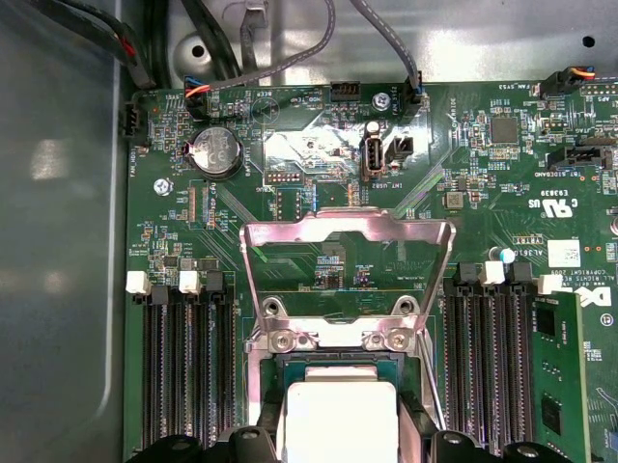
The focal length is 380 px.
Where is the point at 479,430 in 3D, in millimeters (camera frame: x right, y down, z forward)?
(68, 78, 151)

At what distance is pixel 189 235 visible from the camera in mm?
162

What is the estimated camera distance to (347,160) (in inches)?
6.42

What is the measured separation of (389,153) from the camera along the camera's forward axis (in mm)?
161

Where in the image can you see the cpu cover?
(281, 234)

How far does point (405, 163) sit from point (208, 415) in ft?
0.435

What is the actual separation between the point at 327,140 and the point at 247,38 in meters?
0.070

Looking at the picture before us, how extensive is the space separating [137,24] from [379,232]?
5.79 inches

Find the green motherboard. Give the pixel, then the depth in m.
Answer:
(463,164), 0.162 m

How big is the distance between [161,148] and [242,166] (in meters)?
0.036

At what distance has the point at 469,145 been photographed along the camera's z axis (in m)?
0.162

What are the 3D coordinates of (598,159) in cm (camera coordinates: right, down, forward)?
(11.7, -3.1, 15.2)

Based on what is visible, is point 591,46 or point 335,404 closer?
point 335,404

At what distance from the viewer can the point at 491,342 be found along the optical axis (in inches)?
6.00

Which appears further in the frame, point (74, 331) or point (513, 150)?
point (513, 150)

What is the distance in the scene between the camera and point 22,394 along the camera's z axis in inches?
4.32

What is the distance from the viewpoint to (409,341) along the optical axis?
0.500 feet

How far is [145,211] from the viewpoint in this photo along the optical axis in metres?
0.164
